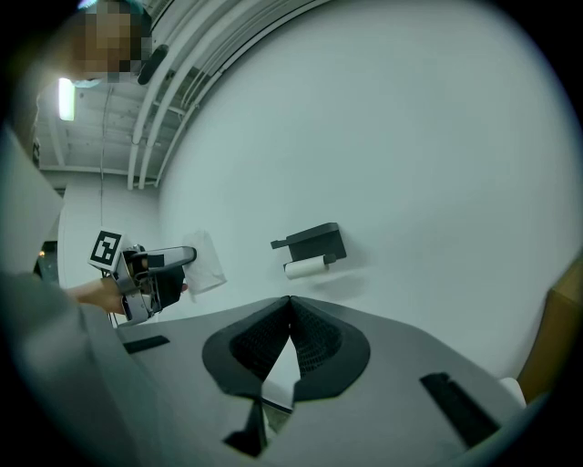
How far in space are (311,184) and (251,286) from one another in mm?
461

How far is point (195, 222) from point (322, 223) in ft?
2.792

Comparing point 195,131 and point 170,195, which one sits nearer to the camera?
point 195,131

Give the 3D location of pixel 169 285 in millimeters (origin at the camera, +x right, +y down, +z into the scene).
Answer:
(-228, 100, 200)

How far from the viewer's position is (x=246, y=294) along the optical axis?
570 millimetres

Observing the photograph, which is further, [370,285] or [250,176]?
[250,176]

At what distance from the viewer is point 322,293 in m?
0.390

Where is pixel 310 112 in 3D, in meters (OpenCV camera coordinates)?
(0.067, -0.412, 0.385)

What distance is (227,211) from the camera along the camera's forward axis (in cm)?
61.5

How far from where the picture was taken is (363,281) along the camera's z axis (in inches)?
13.01

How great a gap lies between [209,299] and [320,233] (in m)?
0.873

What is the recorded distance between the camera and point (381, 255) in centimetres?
30.6

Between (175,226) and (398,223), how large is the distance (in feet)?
5.210

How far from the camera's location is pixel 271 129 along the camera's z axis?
0.471 m

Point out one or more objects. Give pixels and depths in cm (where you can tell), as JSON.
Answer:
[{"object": "held roll", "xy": [205, 260], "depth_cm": 20.6}, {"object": "hanging roll", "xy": [304, 266], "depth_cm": 31.3}, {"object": "holder", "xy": [314, 241]}]

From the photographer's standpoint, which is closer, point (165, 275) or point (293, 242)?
point (165, 275)

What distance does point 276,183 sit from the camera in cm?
46.3

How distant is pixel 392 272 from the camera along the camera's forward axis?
0.956 feet
